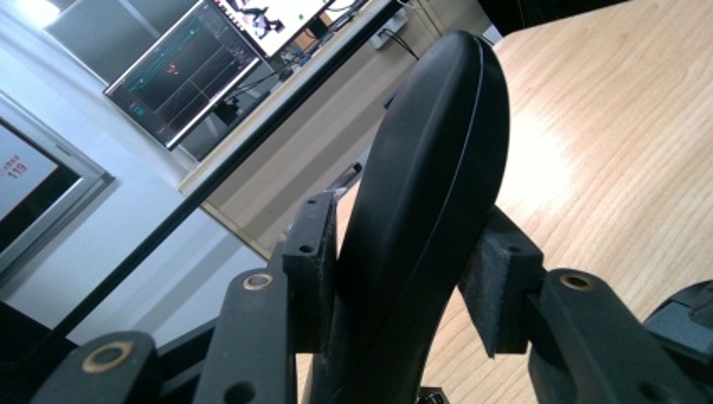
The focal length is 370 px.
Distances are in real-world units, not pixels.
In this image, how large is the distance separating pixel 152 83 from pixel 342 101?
878 millimetres

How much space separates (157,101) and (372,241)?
187.9cm

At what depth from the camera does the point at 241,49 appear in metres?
1.713

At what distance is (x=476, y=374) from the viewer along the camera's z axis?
0.222 m

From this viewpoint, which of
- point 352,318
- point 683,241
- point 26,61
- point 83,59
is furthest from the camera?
point 83,59

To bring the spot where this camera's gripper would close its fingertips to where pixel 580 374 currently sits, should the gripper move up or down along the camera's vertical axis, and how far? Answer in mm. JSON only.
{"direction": "down", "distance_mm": 18}

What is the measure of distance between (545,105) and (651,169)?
15.5 cm

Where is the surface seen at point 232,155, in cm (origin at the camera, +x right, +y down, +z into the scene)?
(-38.3, -14.2, 112.0)

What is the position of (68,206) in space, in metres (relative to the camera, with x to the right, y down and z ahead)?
(-0.990, 0.015, 1.237)

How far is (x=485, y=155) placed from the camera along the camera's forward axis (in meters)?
0.076

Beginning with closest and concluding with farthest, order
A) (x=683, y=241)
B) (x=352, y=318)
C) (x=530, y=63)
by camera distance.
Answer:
(x=352, y=318)
(x=683, y=241)
(x=530, y=63)

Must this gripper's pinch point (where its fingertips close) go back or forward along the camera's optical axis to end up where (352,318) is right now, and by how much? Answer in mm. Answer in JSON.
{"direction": "back", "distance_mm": 28}

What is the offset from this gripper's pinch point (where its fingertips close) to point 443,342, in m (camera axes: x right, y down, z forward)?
(0.050, 0.091, 0.141)

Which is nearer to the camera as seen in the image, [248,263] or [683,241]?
[683,241]

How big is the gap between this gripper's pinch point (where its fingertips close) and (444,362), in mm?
171

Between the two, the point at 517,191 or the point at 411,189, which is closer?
the point at 411,189

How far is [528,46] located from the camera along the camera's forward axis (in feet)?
1.633

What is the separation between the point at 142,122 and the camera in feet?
5.430

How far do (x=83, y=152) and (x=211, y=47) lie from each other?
29.39 inches

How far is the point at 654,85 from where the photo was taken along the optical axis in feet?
0.941

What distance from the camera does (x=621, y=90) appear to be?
30.9cm

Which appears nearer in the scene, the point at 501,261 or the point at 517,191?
the point at 501,261

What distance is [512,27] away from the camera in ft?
4.245

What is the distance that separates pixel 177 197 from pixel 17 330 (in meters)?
0.588

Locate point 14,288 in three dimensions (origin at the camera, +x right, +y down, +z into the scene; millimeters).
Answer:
(-1171, 296, 1237)

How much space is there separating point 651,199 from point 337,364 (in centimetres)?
23.3

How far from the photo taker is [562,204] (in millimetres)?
267
